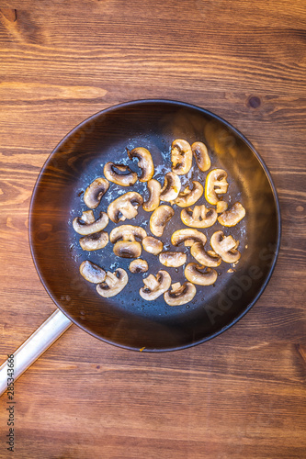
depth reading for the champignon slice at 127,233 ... 46.8 centimetres.
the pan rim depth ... 43.3 centimetres.
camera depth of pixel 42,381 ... 48.0 centimetres.
